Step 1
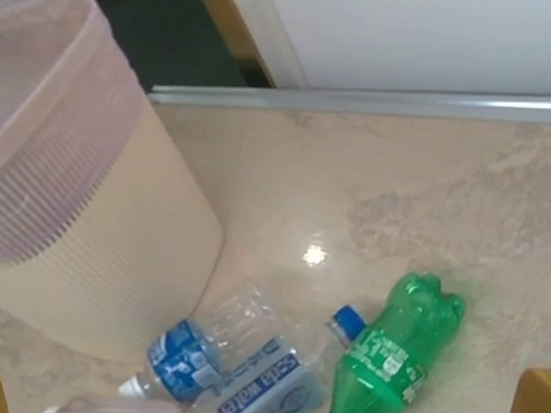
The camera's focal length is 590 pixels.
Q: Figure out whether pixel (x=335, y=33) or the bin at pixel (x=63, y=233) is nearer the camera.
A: The closer one is the bin at pixel (x=63, y=233).
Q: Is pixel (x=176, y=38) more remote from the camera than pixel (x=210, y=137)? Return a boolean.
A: True
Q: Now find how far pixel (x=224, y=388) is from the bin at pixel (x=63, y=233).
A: That's roughly 18.2 centimeters.
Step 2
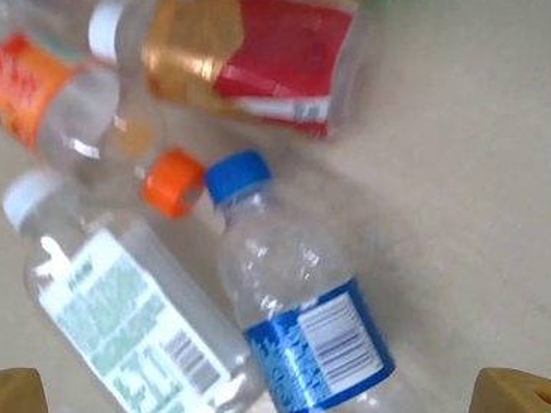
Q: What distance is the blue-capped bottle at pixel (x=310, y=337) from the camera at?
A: Somewhere near 24.0 centimeters.
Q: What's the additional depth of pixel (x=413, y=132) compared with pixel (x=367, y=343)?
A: Around 3.9 centimeters, I think.
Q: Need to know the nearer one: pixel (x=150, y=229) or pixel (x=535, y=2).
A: pixel (x=535, y=2)
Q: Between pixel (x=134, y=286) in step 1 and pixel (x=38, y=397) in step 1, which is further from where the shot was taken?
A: That's pixel (x=38, y=397) in step 1.
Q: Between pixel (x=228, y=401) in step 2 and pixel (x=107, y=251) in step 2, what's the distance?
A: My estimate is 8.9 centimeters.
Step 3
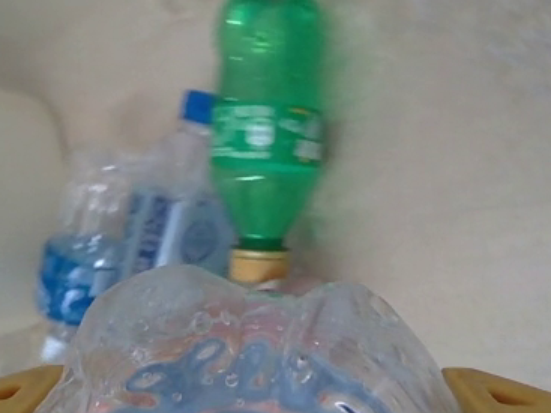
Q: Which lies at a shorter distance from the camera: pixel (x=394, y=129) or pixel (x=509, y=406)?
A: Pixel (x=509, y=406) is closer.
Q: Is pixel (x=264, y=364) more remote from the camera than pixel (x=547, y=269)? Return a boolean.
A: False
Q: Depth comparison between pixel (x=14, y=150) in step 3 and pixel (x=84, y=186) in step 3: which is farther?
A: Pixel (x=14, y=150) in step 3 is farther.
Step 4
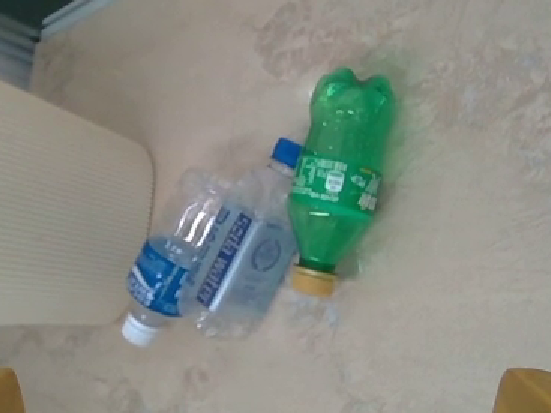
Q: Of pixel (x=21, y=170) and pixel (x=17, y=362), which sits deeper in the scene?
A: Pixel (x=17, y=362), by depth.
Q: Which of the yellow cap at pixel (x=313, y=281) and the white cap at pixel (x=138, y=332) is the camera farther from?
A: The white cap, by depth.
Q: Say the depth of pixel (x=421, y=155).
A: About 42.5 centimeters.
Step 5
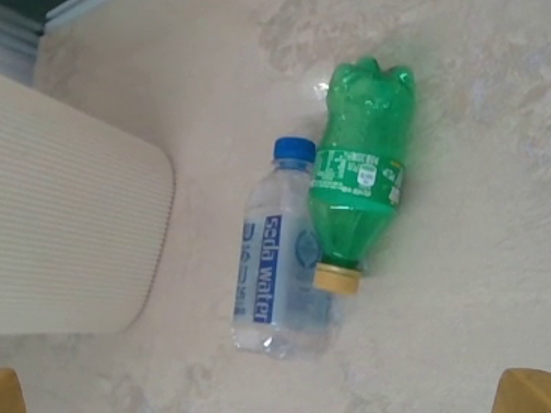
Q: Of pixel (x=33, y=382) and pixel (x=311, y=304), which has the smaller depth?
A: Pixel (x=311, y=304), it seems.
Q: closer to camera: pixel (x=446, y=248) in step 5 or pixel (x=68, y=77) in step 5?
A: Pretty sure it's pixel (x=446, y=248) in step 5.
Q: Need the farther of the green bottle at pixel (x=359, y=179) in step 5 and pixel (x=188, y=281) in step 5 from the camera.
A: Pixel (x=188, y=281) in step 5 is further.
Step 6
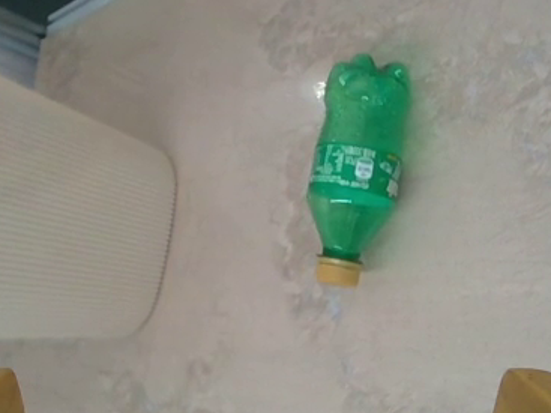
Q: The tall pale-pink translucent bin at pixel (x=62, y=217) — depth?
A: It's about 49.4 centimeters away.
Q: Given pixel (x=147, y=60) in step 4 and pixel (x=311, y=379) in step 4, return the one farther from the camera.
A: I think pixel (x=147, y=60) in step 4.
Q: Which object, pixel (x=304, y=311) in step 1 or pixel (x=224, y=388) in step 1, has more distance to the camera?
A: The farther one is pixel (x=304, y=311) in step 1.
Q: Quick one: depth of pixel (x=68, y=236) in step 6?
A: Depth: 49.9 centimeters.
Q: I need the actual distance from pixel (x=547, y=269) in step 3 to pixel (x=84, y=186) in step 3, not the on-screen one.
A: Estimated: 28.2 centimeters.
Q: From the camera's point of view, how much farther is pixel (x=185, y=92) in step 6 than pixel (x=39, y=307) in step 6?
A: 14.1 centimeters more distance.
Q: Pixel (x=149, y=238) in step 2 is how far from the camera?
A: 29.5 centimeters or so.
